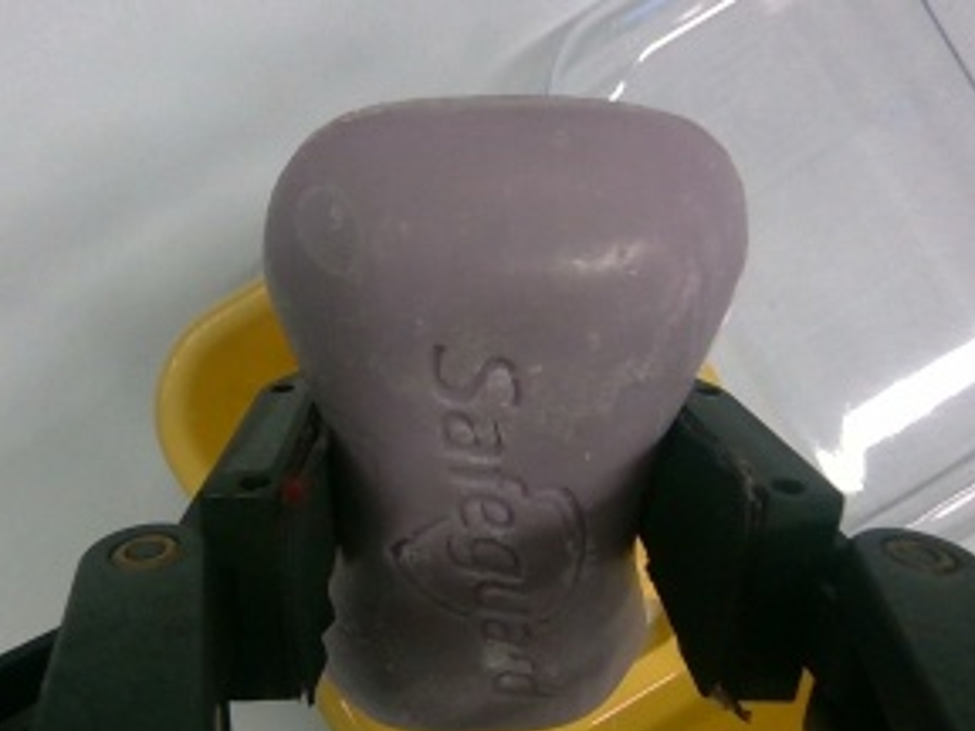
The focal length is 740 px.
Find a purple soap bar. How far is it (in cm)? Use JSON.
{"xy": [506, 231], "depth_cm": 7.0}
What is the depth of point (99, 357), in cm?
16.8
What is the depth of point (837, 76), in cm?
16.5
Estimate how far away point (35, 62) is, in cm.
16.7
